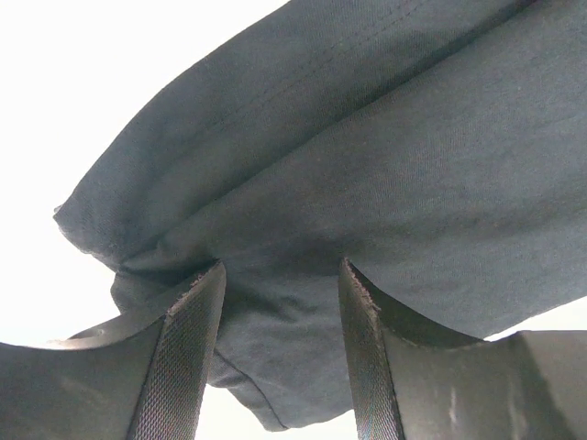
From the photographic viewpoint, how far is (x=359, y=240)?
13.6 cm

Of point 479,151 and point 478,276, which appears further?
point 478,276

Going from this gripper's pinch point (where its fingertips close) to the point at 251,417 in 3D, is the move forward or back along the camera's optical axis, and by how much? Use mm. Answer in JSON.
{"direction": "forward", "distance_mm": 85}

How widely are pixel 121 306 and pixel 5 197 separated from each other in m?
0.052

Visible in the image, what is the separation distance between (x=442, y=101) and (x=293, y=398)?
15.0 centimetres

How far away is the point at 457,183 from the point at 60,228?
0.450ft

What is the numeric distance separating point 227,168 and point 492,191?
0.099 m

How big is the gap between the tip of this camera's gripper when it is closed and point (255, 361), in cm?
4.8

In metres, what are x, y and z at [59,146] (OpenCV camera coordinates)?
(-0.071, -0.023, 0.108)

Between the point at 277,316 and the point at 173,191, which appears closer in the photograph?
the point at 173,191

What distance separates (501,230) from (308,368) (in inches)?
4.18

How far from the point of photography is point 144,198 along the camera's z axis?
120 millimetres

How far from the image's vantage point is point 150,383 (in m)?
0.072

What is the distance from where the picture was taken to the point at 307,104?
11.0 centimetres

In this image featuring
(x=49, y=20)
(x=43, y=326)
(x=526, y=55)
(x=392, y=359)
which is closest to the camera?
(x=392, y=359)

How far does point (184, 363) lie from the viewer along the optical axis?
0.093 metres

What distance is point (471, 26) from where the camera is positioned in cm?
10.5

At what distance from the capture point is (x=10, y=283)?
0.133 meters

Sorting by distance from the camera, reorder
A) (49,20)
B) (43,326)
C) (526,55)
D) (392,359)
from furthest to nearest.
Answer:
1. (43,326)
2. (526,55)
3. (49,20)
4. (392,359)

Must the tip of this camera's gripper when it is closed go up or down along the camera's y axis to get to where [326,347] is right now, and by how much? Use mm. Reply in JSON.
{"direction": "down", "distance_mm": 42}

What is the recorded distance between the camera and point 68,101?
0.101 metres

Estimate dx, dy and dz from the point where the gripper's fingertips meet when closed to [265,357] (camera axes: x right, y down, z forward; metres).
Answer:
(-0.007, 0.044, 0.013)

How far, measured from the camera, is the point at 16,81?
0.095m

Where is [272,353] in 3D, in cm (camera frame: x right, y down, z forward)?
(-0.9, 5.9, 16.3)

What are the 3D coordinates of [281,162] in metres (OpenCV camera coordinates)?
(-0.004, -0.020, 0.118)

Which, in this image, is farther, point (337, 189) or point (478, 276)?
point (478, 276)

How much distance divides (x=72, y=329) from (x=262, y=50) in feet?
0.457
